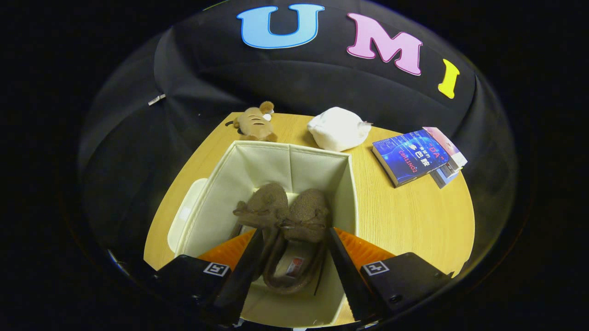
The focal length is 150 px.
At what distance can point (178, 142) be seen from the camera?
2.081 feet

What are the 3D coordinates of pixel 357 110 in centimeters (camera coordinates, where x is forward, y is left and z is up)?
(57.7, -25.9, 31.0)

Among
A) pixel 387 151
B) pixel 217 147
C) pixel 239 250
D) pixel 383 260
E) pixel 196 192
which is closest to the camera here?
pixel 383 260

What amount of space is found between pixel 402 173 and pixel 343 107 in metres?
0.408

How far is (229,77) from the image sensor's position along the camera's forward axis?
49.2 cm

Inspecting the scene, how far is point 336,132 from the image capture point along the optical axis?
371mm

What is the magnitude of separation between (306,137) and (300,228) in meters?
0.358

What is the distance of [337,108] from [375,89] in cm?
28.7

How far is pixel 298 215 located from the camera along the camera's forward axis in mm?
239

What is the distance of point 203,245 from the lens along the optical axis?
153 millimetres

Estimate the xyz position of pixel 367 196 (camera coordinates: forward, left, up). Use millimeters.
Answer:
(351, -177, -74)

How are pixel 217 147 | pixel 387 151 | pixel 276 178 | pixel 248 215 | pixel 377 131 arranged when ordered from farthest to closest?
pixel 377 131 → pixel 217 147 → pixel 387 151 → pixel 276 178 → pixel 248 215

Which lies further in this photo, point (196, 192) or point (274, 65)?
point (274, 65)

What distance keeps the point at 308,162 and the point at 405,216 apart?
1.025ft

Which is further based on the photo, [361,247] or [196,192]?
[196,192]

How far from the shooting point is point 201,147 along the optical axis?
1.570ft

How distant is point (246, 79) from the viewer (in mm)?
502

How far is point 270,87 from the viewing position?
0.535m

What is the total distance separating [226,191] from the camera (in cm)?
22.2

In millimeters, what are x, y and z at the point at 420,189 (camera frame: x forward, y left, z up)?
(357, -383, -65)

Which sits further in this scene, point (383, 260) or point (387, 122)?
point (387, 122)

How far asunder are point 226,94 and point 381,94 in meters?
0.702

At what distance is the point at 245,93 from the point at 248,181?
529 millimetres
